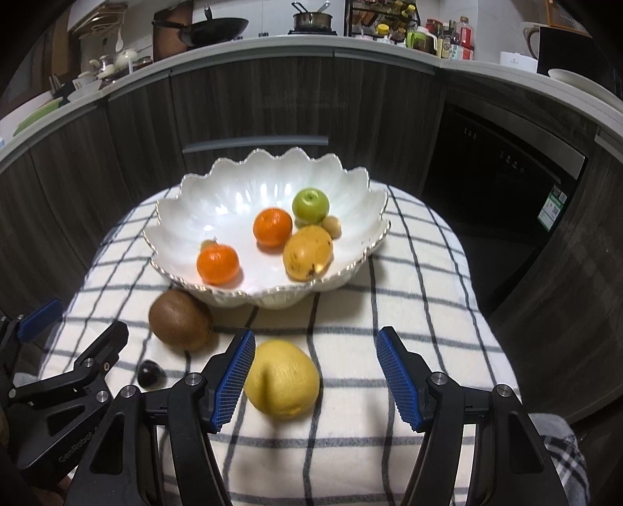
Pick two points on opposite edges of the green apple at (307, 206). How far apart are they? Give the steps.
Actual span ≈ 4.6 cm
Endpoints: (292, 206), (329, 206)
Apparent span = 329 - 292 = 37 px
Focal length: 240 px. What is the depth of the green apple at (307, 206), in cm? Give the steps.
Distance from the camera = focal length × actual span / apparent span = 240 × 4.6 / 37 = 29.8 cm
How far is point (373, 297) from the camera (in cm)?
25.0
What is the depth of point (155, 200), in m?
0.386
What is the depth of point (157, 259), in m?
0.196
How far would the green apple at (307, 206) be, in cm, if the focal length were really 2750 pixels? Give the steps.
Distance from the camera = focal length × actual span / apparent span = 2750 × 4.6 / 37 = 341.9 cm
